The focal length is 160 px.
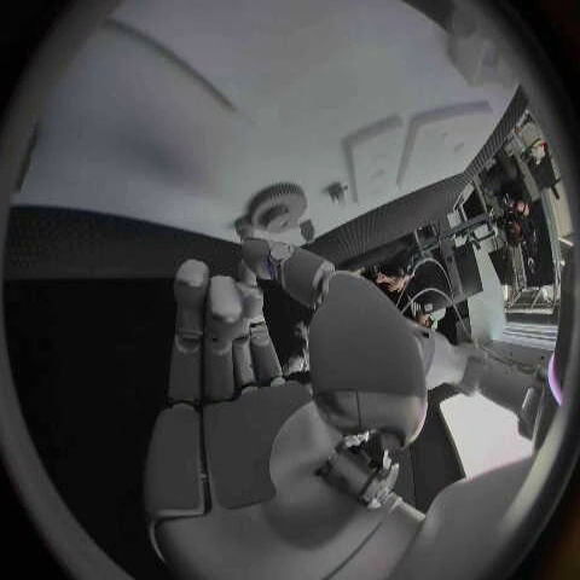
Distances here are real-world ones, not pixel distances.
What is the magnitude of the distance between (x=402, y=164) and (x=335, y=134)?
0.353 feet

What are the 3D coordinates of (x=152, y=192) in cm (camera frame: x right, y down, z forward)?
(-9.9, -5.8, 8.9)

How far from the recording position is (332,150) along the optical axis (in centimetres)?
11.3

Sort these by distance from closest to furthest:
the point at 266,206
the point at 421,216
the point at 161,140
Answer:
the point at 161,140, the point at 266,206, the point at 421,216

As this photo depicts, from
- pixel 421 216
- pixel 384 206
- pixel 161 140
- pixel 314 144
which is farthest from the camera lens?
pixel 421 216

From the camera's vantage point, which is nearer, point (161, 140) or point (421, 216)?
point (161, 140)

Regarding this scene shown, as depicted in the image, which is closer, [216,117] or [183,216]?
[216,117]

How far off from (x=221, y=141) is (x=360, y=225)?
30.6 cm

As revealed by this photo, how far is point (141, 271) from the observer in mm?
178

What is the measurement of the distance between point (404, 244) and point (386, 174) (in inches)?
51.78

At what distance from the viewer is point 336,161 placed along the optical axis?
126 millimetres

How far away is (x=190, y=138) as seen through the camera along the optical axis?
0.229ft

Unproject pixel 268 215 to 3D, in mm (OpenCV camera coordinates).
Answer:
(-16, -58, 152)

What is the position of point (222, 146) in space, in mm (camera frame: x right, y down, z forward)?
(-40, -74, 85)

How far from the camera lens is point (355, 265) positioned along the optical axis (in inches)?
54.00

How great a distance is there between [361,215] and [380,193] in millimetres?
68

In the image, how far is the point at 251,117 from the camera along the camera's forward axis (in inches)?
2.90

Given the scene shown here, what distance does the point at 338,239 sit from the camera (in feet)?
1.21

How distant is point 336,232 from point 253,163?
0.803ft

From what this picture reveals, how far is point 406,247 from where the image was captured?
1171mm

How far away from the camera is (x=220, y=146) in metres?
0.08

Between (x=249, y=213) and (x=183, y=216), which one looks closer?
(x=183, y=216)

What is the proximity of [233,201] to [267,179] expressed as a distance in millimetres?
36
